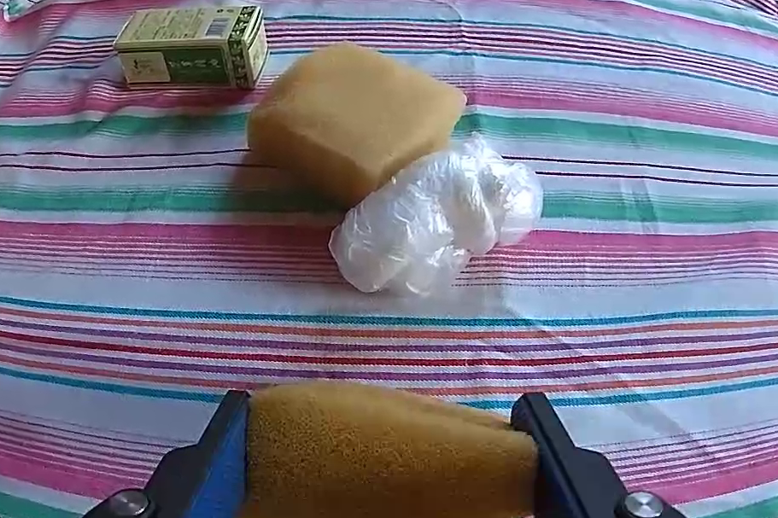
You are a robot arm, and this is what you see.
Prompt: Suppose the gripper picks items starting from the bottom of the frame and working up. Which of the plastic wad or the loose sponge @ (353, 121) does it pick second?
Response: the loose sponge

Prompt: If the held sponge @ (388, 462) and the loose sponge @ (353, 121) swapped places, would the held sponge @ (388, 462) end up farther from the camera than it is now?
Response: yes

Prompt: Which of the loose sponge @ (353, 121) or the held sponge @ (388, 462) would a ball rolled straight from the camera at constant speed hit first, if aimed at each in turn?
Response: the held sponge

